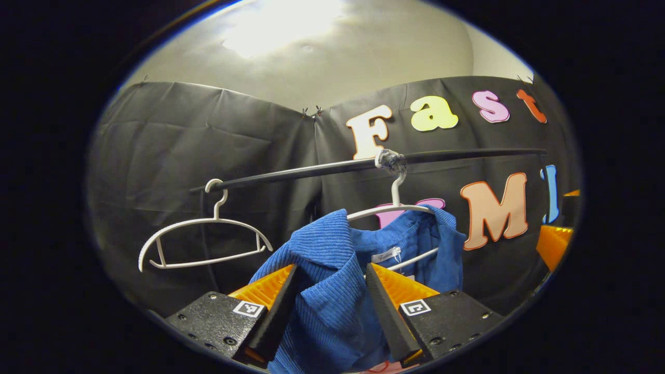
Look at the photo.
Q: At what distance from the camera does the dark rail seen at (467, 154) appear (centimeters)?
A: 18.7cm
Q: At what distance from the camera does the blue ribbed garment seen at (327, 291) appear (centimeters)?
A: 9.6cm
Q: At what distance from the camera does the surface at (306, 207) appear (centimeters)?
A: 82.7cm
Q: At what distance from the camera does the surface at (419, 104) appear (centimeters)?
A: 62.8cm
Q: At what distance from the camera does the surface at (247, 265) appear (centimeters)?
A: 55.0cm
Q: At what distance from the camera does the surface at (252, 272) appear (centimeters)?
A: 55.4cm
